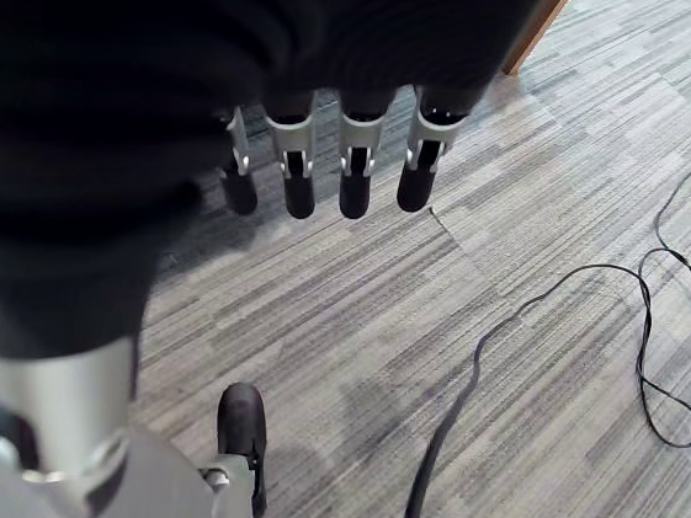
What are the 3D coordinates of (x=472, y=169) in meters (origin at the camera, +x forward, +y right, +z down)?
(0.833, 0.268, -0.188)

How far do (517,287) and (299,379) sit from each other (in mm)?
444

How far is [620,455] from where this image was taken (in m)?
0.62

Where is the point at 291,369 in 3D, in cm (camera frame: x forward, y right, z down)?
(59.6, -8.6, 17.6)

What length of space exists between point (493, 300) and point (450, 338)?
0.12m

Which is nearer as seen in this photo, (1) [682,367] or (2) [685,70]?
(1) [682,367]

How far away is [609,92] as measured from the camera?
3.344 feet

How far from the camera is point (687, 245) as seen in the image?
848 mm

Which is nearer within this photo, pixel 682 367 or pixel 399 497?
pixel 399 497

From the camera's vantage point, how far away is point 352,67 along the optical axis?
0.08 m

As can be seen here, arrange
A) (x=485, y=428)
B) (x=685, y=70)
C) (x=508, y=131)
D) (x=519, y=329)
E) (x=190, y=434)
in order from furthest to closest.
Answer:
(x=685, y=70)
(x=508, y=131)
(x=519, y=329)
(x=485, y=428)
(x=190, y=434)

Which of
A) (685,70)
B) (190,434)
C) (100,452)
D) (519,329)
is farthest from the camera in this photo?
(685,70)

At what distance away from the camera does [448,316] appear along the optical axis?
68.1cm

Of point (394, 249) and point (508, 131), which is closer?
point (394, 249)

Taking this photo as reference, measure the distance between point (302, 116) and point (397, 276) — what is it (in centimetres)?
56.5

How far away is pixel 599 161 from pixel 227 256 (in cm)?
85.0

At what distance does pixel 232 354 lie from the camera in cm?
59.0

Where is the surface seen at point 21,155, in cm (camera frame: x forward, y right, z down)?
(5.3, -4.3, -1.4)

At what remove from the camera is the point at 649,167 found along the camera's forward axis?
3.051 ft

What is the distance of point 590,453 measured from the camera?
616 mm

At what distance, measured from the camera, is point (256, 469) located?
1.525 ft

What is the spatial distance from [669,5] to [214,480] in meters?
1.76

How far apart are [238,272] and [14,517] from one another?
54.9cm
